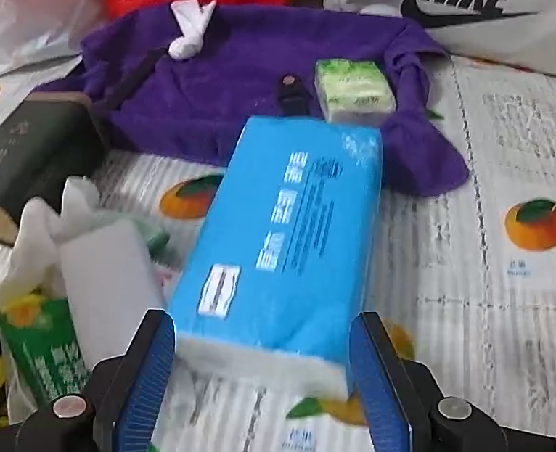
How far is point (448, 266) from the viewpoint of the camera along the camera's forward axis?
0.265m

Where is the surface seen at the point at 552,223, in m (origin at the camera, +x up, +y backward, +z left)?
(0.000, -0.275, -0.196)

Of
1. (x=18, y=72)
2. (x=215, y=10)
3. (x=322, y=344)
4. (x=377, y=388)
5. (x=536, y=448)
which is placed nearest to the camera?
(x=536, y=448)

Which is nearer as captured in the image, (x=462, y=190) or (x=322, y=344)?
(x=322, y=344)

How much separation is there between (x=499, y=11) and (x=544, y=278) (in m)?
0.269

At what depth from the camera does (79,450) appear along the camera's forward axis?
6.7cm

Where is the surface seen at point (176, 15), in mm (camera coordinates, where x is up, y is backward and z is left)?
(241, -463, 116)

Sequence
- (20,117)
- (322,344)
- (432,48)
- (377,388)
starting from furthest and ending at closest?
(432,48), (20,117), (322,344), (377,388)

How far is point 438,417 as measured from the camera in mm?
76

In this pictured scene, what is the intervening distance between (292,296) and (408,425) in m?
0.126

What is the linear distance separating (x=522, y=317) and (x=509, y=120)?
19.3 cm

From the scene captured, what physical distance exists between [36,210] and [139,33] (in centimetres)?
30.4

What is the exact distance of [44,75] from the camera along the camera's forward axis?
0.484 meters

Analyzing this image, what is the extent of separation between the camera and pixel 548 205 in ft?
0.936

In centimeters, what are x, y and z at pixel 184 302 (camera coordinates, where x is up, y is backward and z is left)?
(-3.6, -20.6, 4.4)

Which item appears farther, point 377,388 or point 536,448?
point 377,388

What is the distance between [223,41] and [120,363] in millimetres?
438

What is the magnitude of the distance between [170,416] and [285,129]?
181 millimetres

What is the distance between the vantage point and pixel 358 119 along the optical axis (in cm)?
33.2

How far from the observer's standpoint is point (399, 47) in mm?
375

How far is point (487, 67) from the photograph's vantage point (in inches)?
15.87

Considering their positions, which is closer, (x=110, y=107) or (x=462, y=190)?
(x=462, y=190)

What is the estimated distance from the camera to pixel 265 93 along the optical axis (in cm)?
39.0
